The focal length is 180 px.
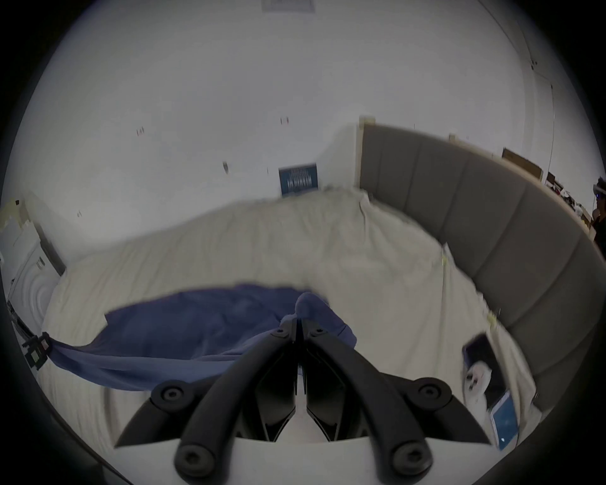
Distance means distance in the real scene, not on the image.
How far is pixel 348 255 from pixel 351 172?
575 mm

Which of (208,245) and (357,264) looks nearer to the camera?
(357,264)

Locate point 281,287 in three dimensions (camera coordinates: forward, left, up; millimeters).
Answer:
(376, 46, -96)

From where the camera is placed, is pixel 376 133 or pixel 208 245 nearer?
pixel 208 245

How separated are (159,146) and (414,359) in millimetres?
1012

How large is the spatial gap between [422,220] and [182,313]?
66.1 centimetres

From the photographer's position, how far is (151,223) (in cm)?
66.9

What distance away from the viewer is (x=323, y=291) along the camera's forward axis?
14.09 inches

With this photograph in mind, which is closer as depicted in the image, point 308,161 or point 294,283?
point 294,283

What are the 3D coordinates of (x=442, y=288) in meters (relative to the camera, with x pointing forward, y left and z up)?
(0.310, -0.306, -0.099)

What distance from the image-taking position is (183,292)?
1.196 feet

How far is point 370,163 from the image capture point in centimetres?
63.6

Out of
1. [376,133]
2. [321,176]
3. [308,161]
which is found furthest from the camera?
[321,176]

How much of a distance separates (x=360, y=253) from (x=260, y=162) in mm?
554

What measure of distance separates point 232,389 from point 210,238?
0.586 metres

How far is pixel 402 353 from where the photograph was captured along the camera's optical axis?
0.236 m

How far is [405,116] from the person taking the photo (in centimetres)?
69.9

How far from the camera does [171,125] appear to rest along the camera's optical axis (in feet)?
1.562

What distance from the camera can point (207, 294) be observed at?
36.4 cm

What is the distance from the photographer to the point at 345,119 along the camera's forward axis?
66.4cm

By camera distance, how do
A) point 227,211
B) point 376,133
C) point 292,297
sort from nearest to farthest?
point 292,297, point 376,133, point 227,211

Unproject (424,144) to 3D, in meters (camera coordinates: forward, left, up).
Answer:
(0.362, -0.326, 0.265)

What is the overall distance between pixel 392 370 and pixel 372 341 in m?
0.064
